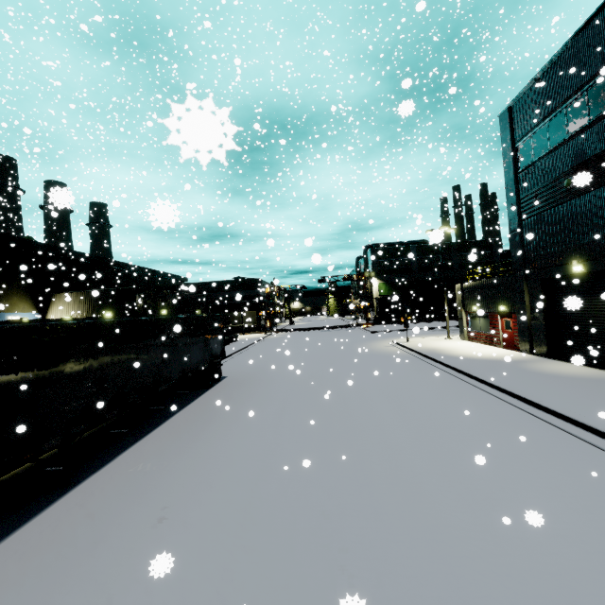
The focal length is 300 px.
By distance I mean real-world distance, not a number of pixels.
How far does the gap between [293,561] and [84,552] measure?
3.59 meters

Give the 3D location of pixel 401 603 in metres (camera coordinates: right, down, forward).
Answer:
(1.26, 3.84, 3.85)

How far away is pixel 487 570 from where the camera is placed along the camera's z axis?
4.23 meters

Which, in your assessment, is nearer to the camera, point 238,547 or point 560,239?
point 238,547

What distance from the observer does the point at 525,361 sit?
16.1m

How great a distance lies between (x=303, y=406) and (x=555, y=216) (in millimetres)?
15865

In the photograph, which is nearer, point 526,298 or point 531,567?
point 531,567

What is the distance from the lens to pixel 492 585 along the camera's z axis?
13.1 feet

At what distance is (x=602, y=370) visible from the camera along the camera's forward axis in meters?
13.7

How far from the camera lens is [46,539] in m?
5.51

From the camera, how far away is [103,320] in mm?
8586

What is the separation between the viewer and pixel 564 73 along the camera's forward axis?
14.3 m

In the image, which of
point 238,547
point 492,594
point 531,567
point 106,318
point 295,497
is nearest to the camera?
point 492,594

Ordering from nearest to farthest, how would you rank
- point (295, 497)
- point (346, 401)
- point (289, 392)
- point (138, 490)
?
point (295, 497), point (138, 490), point (346, 401), point (289, 392)

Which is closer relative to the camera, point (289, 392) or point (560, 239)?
point (289, 392)

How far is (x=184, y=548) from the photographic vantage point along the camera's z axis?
5.03m

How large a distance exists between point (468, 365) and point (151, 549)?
15.9 m

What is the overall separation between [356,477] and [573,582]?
3656 mm

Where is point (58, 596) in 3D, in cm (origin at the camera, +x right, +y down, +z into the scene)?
(-348, 419, 431)

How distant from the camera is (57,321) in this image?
23.4ft

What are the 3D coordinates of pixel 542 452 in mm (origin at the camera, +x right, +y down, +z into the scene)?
(5768, 3606, 7281)

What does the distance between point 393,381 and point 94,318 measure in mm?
12680

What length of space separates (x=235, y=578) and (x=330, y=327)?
5071cm
